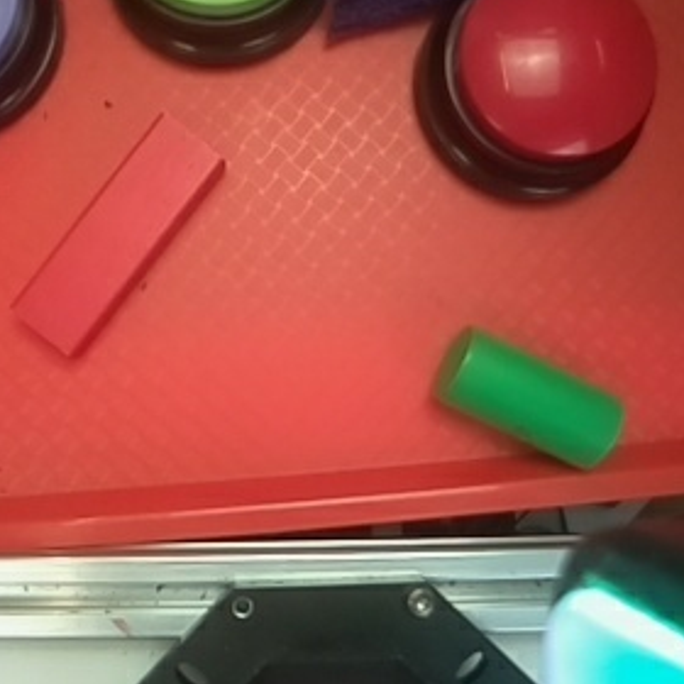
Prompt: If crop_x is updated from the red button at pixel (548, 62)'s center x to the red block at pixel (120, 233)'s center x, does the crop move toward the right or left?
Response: left

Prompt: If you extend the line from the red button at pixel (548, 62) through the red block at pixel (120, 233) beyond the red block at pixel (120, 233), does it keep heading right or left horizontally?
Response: left

